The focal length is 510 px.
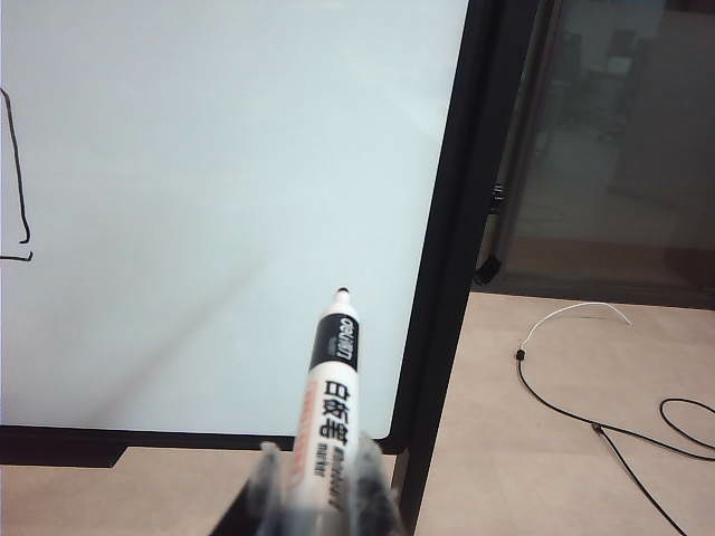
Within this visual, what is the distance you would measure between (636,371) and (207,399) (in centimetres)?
181.0

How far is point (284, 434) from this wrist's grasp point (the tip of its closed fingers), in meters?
0.37

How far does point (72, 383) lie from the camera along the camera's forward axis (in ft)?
1.33

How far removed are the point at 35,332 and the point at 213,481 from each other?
90.2 centimetres

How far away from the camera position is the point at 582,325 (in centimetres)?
208.4

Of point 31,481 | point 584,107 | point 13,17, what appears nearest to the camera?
point 13,17

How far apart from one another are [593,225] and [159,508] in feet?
6.21

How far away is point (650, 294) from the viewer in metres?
2.33

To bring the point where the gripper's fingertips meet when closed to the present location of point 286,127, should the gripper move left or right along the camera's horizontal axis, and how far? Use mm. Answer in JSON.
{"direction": "left", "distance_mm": 41}

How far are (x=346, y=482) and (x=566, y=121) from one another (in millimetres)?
2078

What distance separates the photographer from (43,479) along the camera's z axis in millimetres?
1120

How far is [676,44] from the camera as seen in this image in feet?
6.02

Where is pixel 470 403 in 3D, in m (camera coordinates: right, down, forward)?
(0.325, 0.417, 1.545)

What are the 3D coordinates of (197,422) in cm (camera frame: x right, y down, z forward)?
(-14.1, 13.3, 43.3)

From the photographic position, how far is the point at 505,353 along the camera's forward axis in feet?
5.96

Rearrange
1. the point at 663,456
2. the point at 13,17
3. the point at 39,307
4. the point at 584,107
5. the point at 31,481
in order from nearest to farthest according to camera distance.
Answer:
the point at 13,17 → the point at 39,307 → the point at 31,481 → the point at 663,456 → the point at 584,107

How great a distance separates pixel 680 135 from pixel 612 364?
0.95m

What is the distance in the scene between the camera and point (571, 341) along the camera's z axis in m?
1.96

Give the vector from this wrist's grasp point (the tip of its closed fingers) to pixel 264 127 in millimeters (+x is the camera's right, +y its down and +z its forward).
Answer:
(-55, -126, 231)

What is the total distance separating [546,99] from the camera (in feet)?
6.16

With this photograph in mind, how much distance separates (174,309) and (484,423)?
1.26 metres

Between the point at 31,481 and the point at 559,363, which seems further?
the point at 559,363

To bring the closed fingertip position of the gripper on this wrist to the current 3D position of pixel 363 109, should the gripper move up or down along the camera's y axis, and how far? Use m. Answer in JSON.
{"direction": "up", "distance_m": 0.137}

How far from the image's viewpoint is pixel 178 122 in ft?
1.05

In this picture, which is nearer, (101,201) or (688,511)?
(101,201)

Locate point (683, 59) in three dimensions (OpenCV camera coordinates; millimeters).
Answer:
(1170, -757, 1863)

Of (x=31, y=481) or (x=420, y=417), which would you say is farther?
(x=31, y=481)
